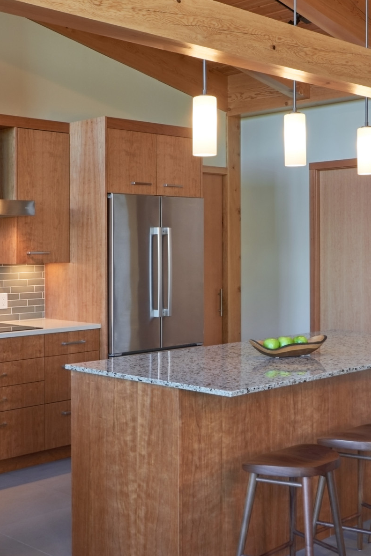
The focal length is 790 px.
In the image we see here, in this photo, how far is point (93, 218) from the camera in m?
5.63

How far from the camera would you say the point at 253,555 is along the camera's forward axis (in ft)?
11.9

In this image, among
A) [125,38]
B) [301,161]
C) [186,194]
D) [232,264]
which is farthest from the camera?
[232,264]

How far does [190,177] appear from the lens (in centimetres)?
624

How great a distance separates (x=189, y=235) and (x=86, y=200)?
0.86 meters

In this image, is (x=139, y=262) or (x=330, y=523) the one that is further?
(x=139, y=262)

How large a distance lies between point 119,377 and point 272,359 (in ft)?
3.16

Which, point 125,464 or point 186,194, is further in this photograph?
point 186,194

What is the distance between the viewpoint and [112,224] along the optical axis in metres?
5.56

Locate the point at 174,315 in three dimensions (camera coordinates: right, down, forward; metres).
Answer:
(-0.08, 0.28, 5.94)

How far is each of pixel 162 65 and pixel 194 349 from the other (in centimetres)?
342

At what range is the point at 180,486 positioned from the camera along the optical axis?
127 inches

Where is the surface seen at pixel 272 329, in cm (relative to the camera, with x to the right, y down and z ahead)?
(85, 50, 771)

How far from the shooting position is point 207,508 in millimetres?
3352

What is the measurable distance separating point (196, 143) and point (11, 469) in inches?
116

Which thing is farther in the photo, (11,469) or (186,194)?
(186,194)

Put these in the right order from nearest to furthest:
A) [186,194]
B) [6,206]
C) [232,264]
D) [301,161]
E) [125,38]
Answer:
[125,38] → [301,161] → [6,206] → [186,194] → [232,264]

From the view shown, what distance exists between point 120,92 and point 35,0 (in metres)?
4.09

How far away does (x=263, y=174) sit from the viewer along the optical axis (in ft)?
25.1

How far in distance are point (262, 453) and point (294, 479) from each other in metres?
0.20

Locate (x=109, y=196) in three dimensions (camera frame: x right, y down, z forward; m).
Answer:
(-0.53, -0.57, 5.57)

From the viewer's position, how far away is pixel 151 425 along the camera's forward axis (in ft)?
11.0

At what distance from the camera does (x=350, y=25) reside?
5.40 meters
